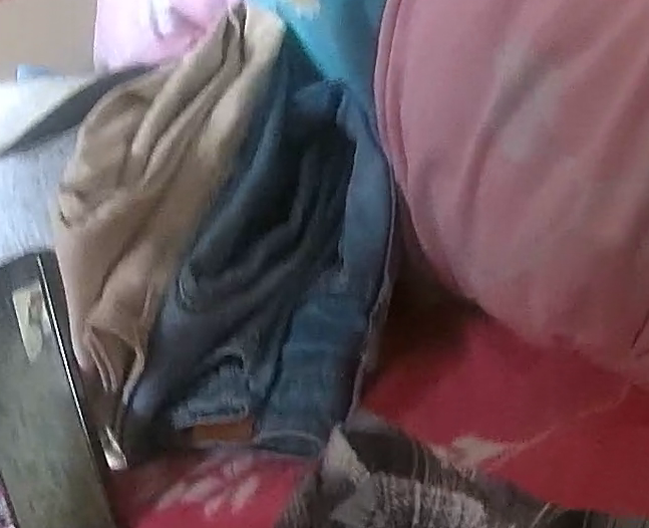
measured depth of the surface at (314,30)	409 mm
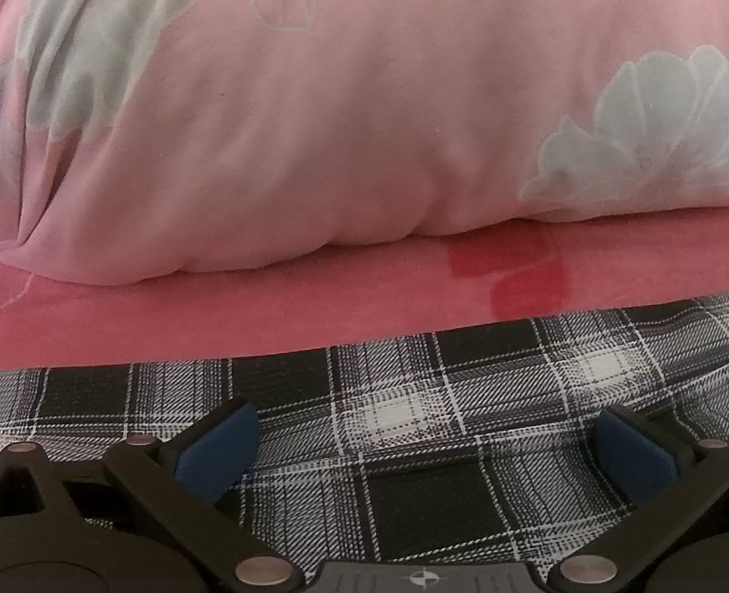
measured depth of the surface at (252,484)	133 mm
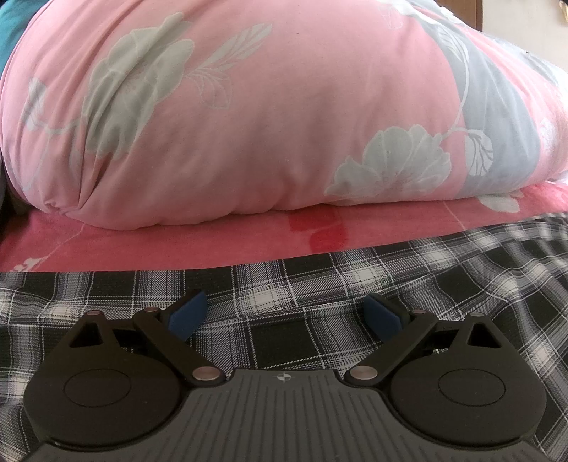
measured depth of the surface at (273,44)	141 mm
